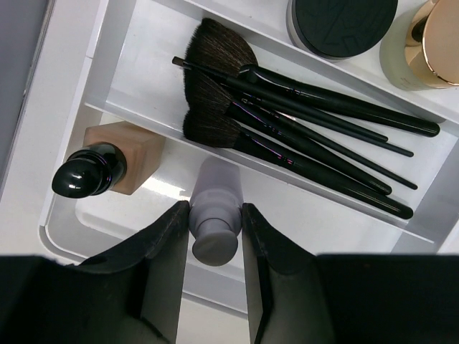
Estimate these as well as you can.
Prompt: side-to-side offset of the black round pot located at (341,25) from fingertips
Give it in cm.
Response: Something like 7.5 cm right.

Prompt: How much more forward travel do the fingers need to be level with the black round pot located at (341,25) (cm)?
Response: Approximately 9.8 cm.

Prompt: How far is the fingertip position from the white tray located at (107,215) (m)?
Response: Around 0.120 m to the white tray located at (107,215).

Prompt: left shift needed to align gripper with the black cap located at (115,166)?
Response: yep

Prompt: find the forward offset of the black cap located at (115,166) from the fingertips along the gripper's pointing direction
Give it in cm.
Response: 0.7 cm in the pointing direction.

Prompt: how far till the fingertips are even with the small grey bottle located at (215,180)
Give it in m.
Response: The small grey bottle located at (215,180): 0.014 m.

